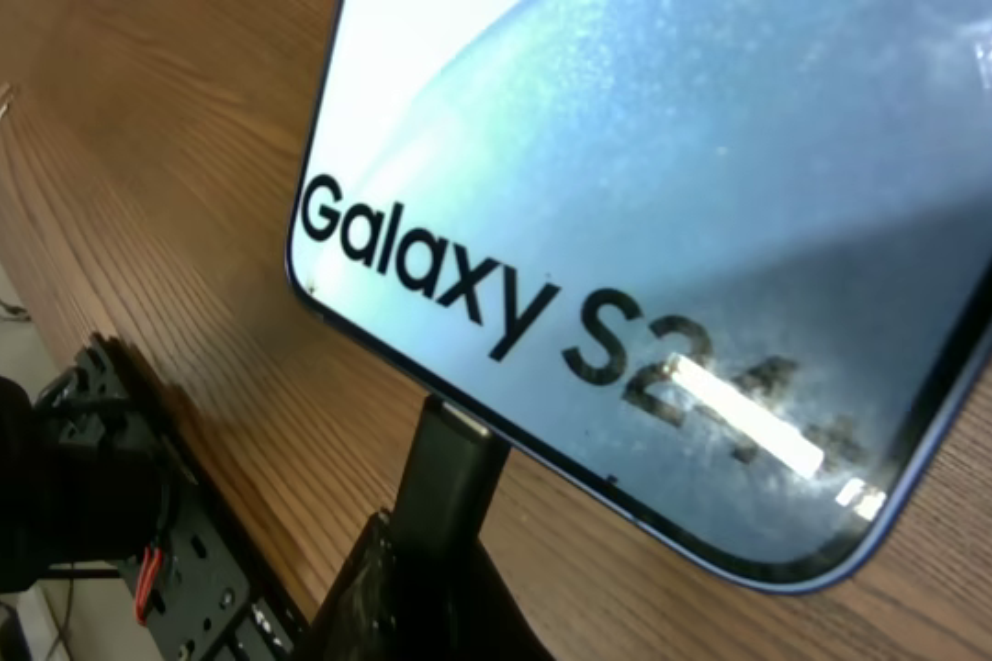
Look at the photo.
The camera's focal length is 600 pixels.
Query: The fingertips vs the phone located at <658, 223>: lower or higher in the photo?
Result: Lower.
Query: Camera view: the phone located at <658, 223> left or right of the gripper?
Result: Right.
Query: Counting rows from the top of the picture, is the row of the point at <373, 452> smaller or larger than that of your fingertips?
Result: Smaller.
